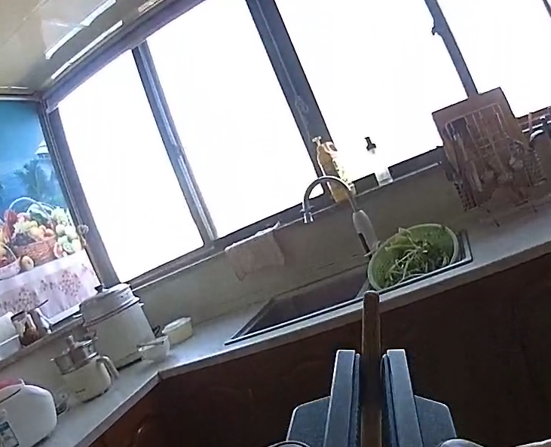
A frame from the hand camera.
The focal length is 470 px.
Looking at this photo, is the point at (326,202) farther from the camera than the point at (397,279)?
yes
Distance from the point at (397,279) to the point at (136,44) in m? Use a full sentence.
The estimated distance from the point at (397,279) to the point at (136,44) is 1.72 metres.
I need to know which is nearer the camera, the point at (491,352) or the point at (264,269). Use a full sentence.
Checking the point at (491,352) against the point at (264,269), the one with less depth is the point at (491,352).
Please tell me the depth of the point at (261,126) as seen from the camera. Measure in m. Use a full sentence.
The camera sees the point at (261,126) at a depth of 2.05 metres.
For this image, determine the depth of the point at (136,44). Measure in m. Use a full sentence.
The z-distance from the camera to the point at (136,44) is 2.15 metres.
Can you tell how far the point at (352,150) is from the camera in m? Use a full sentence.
From where the picture was taken, the point at (352,150) is about 1.85 metres away.
